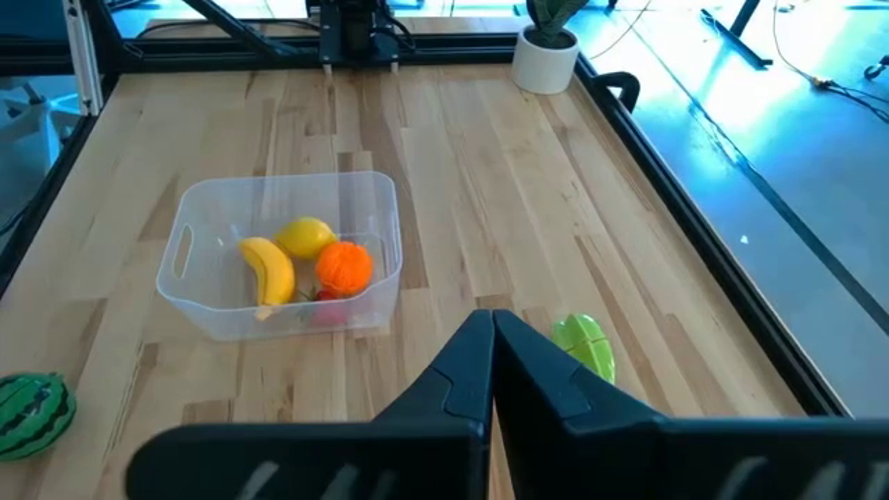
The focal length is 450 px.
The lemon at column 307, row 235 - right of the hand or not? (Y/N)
N
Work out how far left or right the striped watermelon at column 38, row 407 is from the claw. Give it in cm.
Left 29.8 centimetres
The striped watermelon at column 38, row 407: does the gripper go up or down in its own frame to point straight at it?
Down
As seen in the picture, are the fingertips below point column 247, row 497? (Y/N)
N
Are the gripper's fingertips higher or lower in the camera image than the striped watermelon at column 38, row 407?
Higher
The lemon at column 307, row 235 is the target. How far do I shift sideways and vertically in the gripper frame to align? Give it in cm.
Left 15.2 centimetres, then down 8.6 centimetres
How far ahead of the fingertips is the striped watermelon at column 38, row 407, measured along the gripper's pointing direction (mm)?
157 millimetres
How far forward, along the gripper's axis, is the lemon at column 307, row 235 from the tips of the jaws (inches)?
13.0 inches
